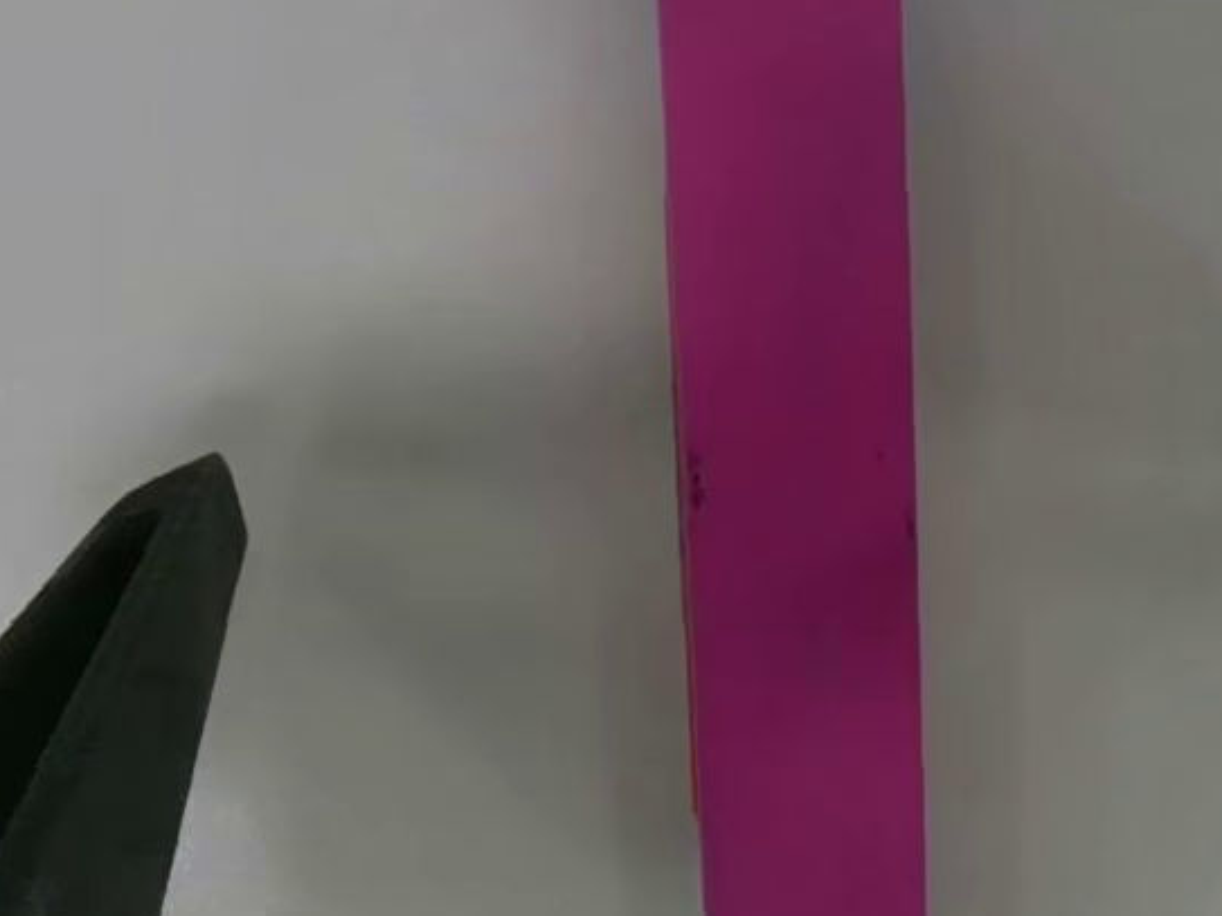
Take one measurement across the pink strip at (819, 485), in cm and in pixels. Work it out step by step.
Actual size ≈ 1.8 cm
Edges: (680, 490), (914, 483)
Size in the image = √((914 - 680)² + (490 - 483)²) = 234 px
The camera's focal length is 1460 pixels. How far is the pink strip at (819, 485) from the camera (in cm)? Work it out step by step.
Distance = focal length · actual size / size in the image = 1460 · 1.8 / 234 = 11.2 cm
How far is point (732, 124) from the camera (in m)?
0.108
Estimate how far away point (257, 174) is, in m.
0.133
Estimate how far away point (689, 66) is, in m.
0.107
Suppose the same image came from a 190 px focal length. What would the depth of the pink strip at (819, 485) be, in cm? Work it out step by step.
Distance = focal length · actual size / size in the image = 190 · 1.8 / 234 = 1.5 cm
